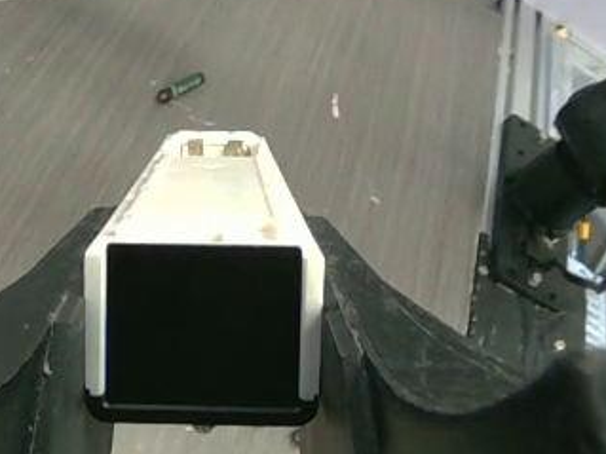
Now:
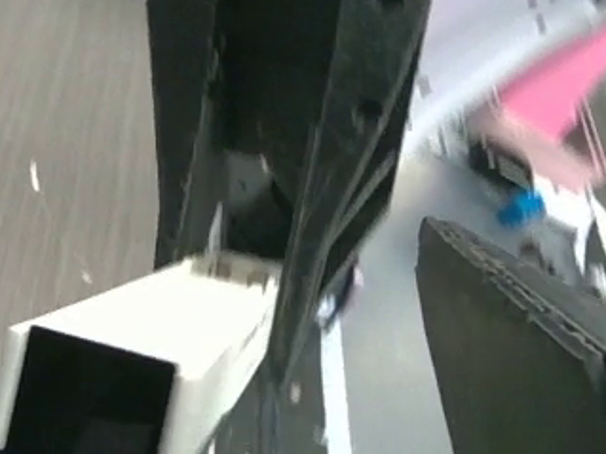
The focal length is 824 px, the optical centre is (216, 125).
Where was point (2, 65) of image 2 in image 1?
[313, 9]
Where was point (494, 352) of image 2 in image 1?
on the gripper
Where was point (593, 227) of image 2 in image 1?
out of view
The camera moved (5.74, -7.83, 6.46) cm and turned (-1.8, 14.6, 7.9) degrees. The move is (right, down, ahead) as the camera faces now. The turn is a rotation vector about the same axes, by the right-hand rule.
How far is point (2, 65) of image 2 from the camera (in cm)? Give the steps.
Same point in image 1: (313, 9)
Lens distortion: small
Corrected for the turn = (313, 9) rotated by (1.8, -14.6, -7.9) degrees = (84, -16)
Parallax in x = 84 - 2 = 82 px
Pixels from centre = 84 - 216 = -132 px
Depth = (focal length · move right - pixels from centre · move ahead) / parallax = (824 · 5.74 - (-132) · 6.46) / 82 = (4729.76 - (-852.72)) / 82 = 5582.48 / 82 = 68.1 cm
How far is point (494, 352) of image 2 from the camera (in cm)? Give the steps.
Same point in image 1: it moves with the camera, so can't triangulate
Estimated depth ≈ 10.8 cm
